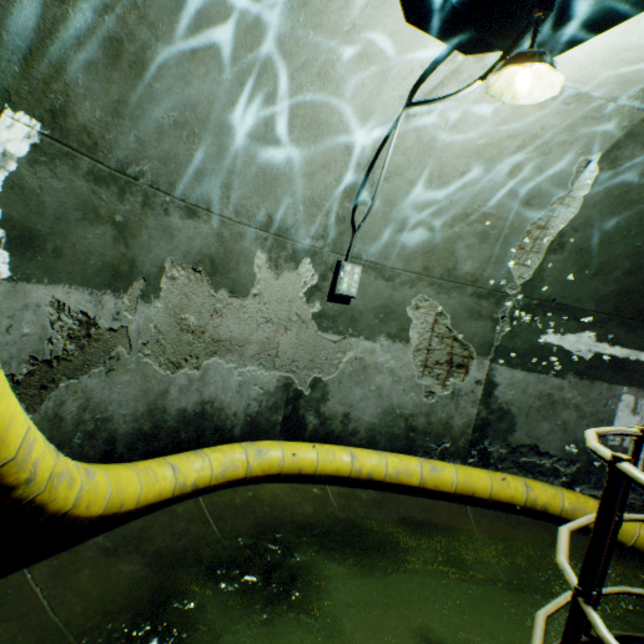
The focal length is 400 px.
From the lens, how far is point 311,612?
3.27 m

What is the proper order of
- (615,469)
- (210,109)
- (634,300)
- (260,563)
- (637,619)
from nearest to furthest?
(615,469), (210,109), (260,563), (637,619), (634,300)

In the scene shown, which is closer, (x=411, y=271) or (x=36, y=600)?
(x=36, y=600)

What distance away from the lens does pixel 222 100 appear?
325 cm

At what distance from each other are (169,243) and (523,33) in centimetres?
308

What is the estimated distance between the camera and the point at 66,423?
305 centimetres

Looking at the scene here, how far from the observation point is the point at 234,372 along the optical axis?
4.45 metres

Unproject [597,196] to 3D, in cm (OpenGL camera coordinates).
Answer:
(308, 139, -471)

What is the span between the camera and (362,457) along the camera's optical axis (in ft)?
16.4

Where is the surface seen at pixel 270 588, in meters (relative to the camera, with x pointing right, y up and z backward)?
(-0.45, -2.28, -3.27)

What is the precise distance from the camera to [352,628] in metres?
3.19

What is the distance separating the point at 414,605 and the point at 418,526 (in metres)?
1.20

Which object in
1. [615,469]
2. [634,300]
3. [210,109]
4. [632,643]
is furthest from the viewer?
[634,300]

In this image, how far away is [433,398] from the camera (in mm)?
5544

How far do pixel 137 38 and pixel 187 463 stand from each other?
339 cm

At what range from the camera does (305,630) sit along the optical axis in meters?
3.06

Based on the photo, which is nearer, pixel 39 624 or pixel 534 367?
pixel 39 624

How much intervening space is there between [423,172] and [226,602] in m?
4.54

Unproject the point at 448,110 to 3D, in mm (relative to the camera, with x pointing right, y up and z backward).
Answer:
(1188, 1989, -3961)

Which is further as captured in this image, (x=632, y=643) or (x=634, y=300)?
(x=634, y=300)

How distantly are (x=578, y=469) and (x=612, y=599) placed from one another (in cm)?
179

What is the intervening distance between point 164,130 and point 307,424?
3.60 metres

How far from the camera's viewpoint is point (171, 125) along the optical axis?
10.2ft
